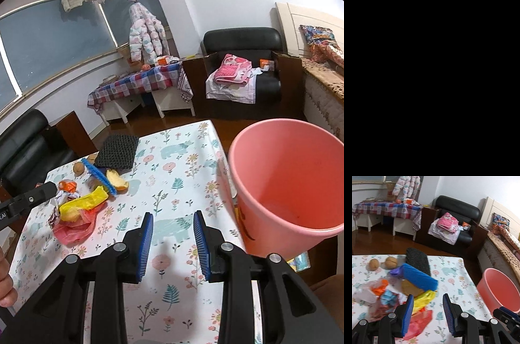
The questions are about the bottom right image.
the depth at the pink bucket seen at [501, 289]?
approx. 40.1 cm
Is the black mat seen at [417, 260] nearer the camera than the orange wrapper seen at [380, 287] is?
no
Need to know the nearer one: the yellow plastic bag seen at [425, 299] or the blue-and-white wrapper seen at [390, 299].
the blue-and-white wrapper
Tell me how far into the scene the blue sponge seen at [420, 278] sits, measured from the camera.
approx. 21.4 cm
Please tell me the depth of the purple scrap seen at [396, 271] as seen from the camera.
approx. 25.0 cm
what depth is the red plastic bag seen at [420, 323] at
approx. 16.2 cm
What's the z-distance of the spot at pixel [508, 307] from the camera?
approx. 33.1 cm
